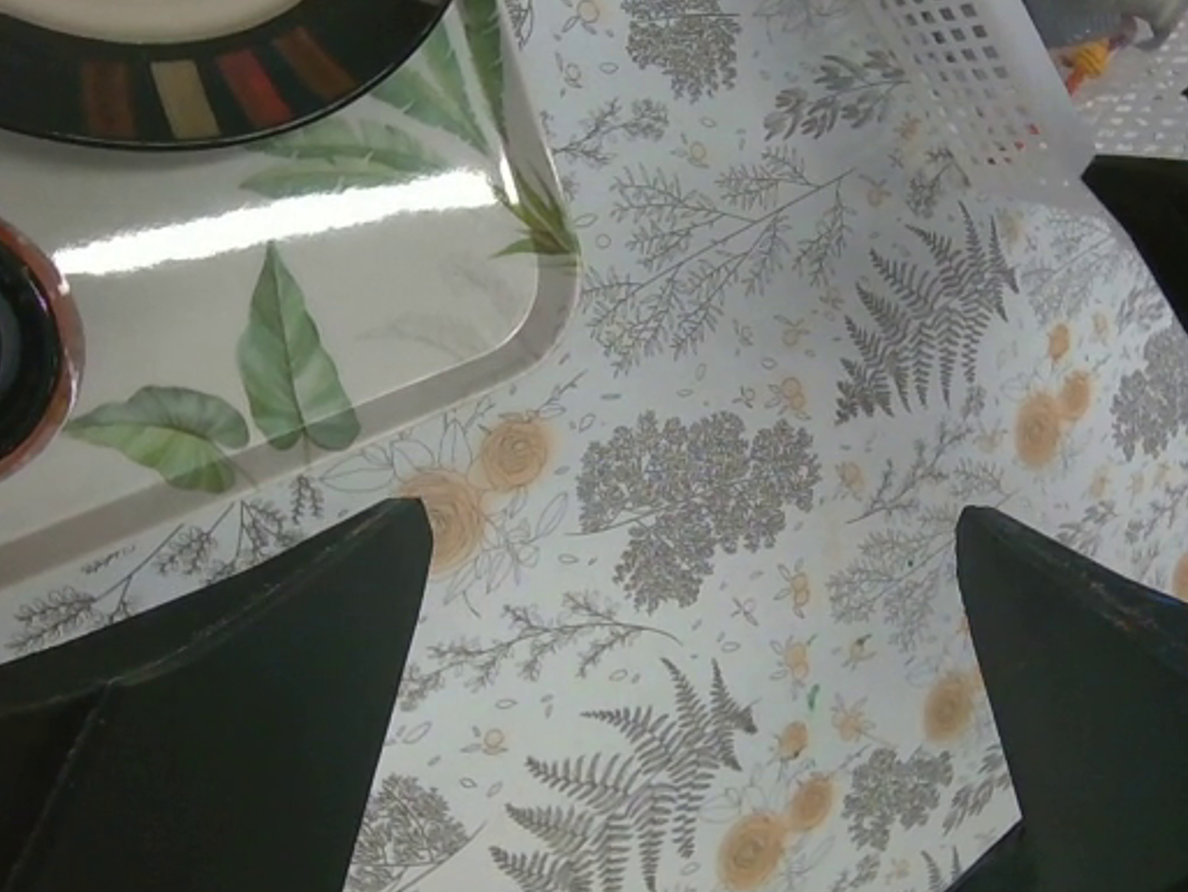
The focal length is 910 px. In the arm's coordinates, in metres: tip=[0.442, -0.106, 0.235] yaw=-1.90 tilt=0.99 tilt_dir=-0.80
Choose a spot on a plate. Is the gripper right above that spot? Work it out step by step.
Plate: pixel (177, 1)
Where the gripper would land: (356, 448)
Gap right in the picture ≈ -0.058 m
Gap up in the picture ≈ 0.136 m
Picture right, in the arm's axes = (cos(yaw), sin(yaw)) = (cos(-1.90), sin(-1.90)) = (-0.323, -0.946)
Picture up, in the arm's axes = (-sin(yaw), cos(yaw)) = (0.946, -0.323)
Move = gap right · picture right + gap up · picture up = -0.058 · (-0.323, -0.946) + 0.136 · (0.946, -0.323) = (0.147, 0.011) m
Target = tip + move = (0.442, -0.106) + (0.147, 0.011) = (0.589, -0.095) m
Length of the move = √(0.147² + 0.011²) = 0.147 m
Lined up (within 0.02 m)? 0.147 ≥ 0.02, so no
